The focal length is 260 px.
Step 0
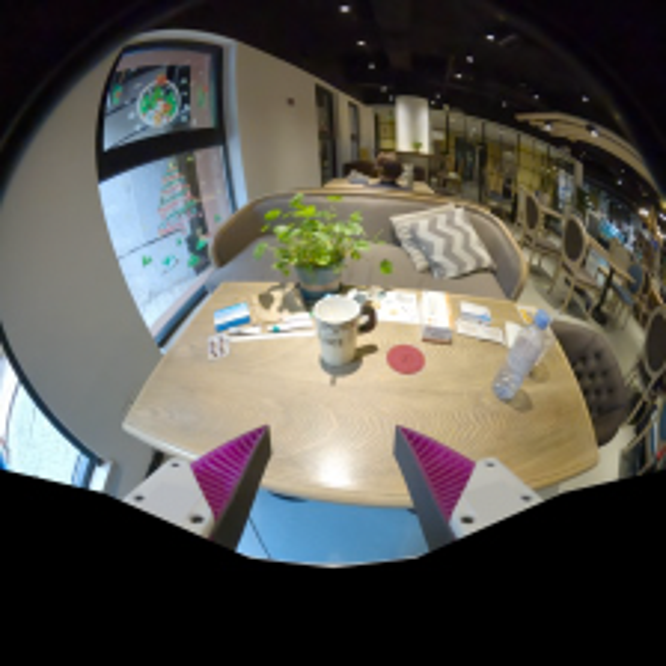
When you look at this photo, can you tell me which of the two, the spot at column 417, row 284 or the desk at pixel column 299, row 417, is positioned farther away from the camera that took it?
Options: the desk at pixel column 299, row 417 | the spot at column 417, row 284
the spot at column 417, row 284
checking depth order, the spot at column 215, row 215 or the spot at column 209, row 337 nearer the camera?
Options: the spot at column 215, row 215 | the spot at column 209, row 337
the spot at column 209, row 337
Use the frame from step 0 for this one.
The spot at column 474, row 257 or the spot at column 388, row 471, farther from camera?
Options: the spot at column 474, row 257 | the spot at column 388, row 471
the spot at column 474, row 257
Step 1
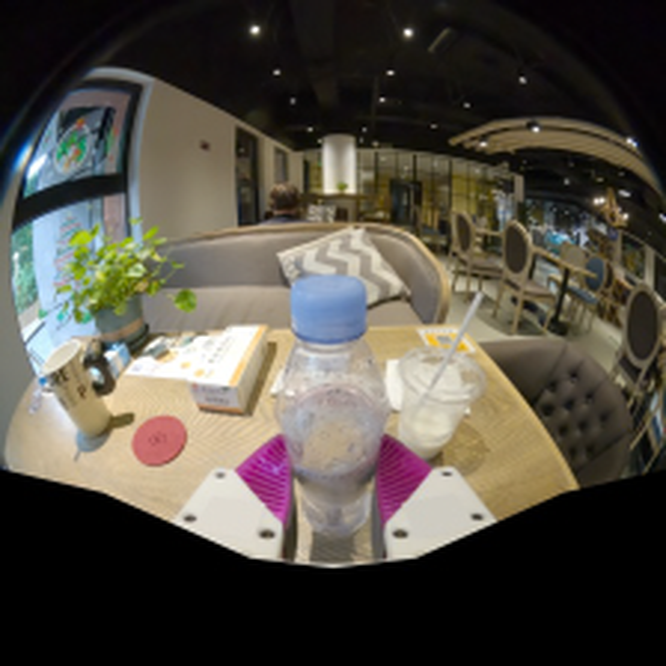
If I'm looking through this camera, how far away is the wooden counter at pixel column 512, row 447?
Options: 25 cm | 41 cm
25 cm
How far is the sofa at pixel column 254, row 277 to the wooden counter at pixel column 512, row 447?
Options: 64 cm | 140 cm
140 cm
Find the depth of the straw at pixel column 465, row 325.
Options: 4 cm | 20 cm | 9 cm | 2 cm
20 cm
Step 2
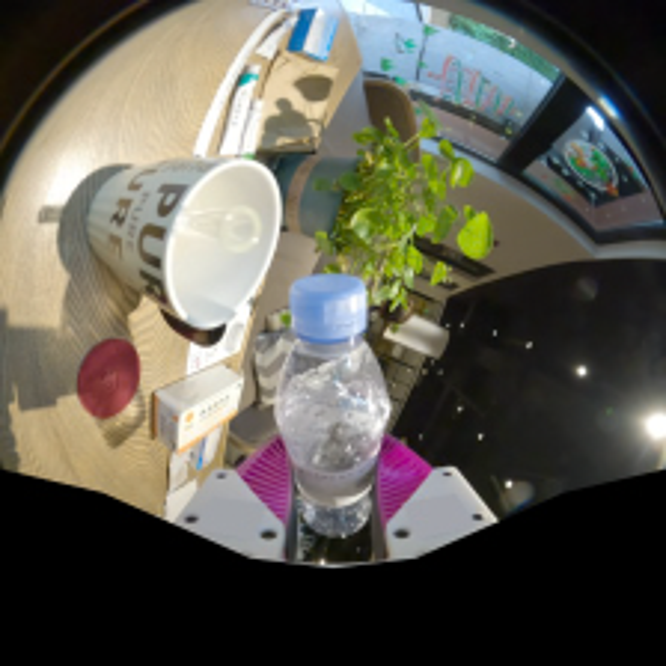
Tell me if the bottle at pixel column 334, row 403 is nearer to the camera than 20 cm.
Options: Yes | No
Yes
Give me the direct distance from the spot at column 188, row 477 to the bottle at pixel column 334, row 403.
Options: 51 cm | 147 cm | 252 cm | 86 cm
51 cm
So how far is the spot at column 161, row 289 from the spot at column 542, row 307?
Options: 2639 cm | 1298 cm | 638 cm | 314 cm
314 cm
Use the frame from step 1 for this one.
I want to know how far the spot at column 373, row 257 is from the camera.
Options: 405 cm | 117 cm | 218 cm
117 cm
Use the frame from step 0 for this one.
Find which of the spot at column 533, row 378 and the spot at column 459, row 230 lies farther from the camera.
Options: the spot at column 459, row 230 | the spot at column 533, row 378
the spot at column 459, row 230
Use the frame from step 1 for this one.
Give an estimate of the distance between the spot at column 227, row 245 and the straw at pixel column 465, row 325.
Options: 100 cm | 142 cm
142 cm
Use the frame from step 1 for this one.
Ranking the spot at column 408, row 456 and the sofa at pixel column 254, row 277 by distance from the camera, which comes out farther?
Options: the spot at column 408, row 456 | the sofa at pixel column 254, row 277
the sofa at pixel column 254, row 277
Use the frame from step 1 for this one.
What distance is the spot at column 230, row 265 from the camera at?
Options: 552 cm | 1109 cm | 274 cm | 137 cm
137 cm
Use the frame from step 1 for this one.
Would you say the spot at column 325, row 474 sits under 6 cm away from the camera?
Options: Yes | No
No
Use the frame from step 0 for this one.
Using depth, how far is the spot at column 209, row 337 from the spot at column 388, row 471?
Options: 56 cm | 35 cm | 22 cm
56 cm
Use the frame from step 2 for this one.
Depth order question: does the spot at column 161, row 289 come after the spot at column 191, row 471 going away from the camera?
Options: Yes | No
No
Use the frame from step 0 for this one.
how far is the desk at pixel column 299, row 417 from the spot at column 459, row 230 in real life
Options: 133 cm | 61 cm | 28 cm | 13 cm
133 cm
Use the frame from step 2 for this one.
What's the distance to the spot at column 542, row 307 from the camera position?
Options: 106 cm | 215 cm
215 cm
